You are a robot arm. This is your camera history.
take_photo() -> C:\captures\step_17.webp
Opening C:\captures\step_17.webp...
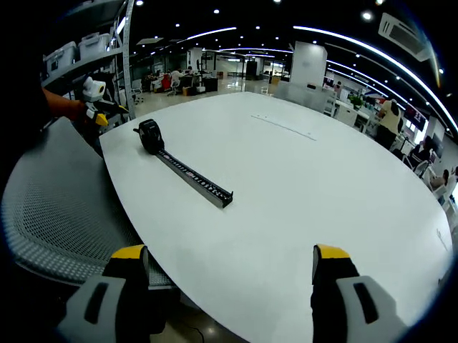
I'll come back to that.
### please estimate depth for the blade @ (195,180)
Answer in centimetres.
28.7 cm

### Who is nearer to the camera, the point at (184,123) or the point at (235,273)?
the point at (235,273)

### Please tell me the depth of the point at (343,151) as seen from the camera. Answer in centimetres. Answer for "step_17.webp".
45.9 cm

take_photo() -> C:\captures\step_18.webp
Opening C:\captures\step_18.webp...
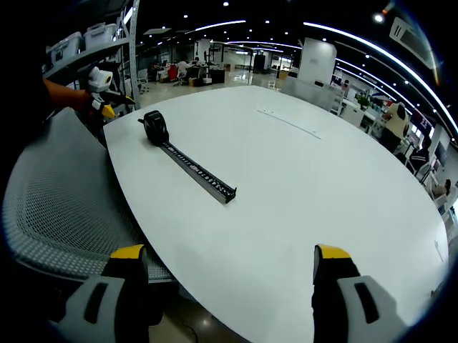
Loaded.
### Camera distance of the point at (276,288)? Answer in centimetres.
16.0 cm

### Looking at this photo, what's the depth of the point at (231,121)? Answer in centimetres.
50.3 cm

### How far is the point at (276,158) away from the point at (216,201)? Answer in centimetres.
19.5 cm

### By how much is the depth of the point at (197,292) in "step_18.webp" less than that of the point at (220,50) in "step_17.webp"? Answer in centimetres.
463.6 cm

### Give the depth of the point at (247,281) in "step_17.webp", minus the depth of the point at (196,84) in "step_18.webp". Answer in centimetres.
-376.5 cm

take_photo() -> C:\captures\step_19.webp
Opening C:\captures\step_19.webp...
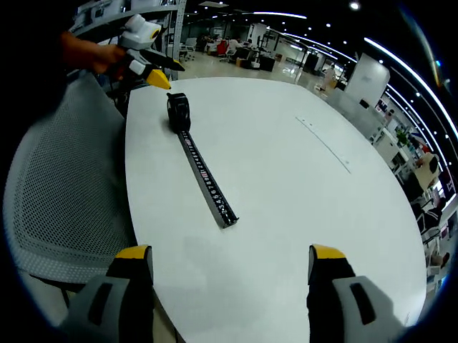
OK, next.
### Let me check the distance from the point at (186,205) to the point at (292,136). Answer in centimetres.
36.8 cm

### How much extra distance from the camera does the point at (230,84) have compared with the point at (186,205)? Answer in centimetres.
37.3 cm

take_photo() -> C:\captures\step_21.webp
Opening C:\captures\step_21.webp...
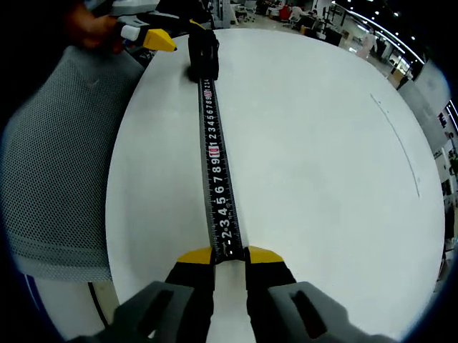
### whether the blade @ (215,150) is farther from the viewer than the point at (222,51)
no

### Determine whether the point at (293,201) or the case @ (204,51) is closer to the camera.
the point at (293,201)

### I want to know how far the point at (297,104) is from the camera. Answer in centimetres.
19.2 cm

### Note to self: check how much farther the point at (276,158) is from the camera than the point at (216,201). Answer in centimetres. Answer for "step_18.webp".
10.3 cm

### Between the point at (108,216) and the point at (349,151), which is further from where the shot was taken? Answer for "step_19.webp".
the point at (349,151)

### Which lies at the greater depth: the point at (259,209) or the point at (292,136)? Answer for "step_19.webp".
the point at (292,136)

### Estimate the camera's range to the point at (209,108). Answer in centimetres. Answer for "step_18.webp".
59.4 cm

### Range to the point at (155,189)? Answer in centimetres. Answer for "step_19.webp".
24.9 cm

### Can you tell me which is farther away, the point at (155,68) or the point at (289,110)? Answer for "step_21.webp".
the point at (155,68)

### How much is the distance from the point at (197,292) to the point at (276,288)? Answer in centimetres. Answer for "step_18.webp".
10.7 cm

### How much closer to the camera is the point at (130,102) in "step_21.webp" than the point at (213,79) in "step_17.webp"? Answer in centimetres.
411.6 cm

